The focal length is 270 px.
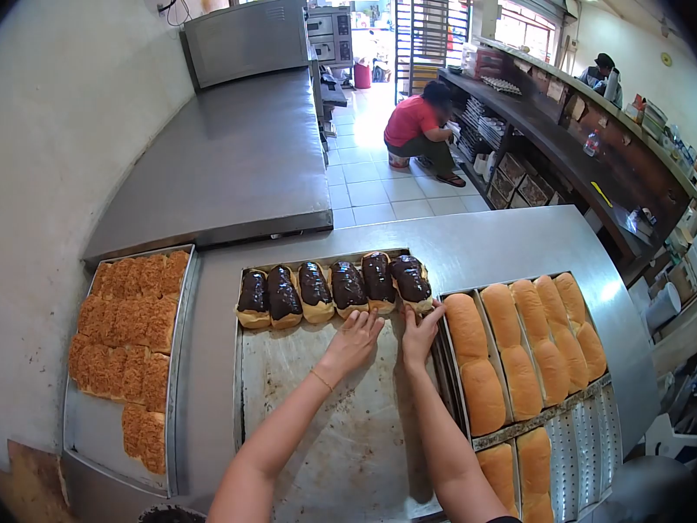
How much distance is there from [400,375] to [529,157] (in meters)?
1.735

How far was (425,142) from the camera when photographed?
6.013 feet

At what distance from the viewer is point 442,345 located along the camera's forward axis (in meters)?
0.474

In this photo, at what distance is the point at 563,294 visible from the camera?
0.469 metres

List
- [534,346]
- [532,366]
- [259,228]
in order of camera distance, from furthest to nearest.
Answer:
[259,228]
[534,346]
[532,366]

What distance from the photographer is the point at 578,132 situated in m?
1.214

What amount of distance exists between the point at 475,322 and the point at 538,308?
15.6 centimetres

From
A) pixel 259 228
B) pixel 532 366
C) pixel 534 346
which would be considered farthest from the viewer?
pixel 259 228

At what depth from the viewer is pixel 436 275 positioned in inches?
24.19

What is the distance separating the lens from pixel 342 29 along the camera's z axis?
8.449 feet

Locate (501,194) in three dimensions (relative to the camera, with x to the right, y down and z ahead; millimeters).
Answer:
(1086, -471, 1630)

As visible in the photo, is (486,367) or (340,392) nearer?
(486,367)

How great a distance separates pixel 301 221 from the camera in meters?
0.656

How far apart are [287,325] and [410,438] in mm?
330

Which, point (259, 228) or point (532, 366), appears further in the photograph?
point (259, 228)

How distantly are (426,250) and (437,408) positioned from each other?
15.75 inches

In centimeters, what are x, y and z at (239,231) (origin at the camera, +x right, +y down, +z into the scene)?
(-29.1, -8.0, 67.2)

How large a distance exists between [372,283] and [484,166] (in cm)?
183.8

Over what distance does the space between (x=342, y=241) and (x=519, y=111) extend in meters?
1.607

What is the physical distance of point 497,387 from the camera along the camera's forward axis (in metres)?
0.367

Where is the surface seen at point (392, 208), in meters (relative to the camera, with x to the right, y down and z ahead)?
(0.306, -0.365, 1.825)

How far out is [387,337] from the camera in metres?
0.528
